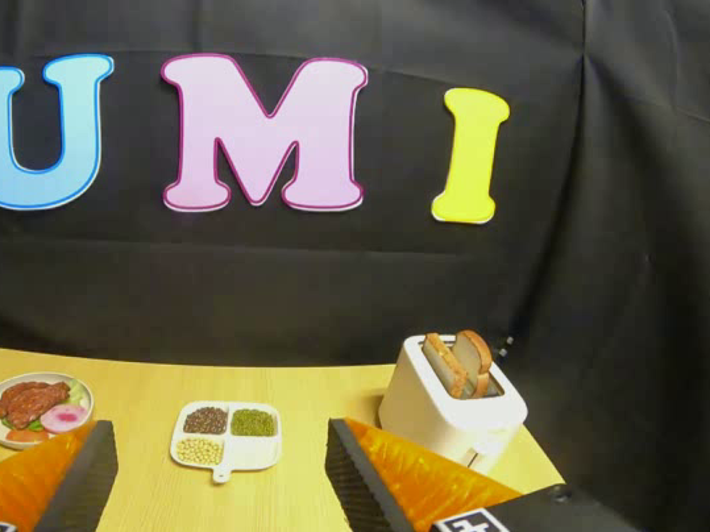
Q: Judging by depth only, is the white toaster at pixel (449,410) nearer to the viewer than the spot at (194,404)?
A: Yes
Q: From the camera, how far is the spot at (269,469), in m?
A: 0.528 m
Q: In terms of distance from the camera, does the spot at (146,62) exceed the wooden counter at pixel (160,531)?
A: Yes
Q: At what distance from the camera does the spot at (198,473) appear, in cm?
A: 49.7 cm
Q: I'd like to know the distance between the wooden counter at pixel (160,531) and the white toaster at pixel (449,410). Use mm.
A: 368 mm
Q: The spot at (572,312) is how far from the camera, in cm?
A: 97.6 cm
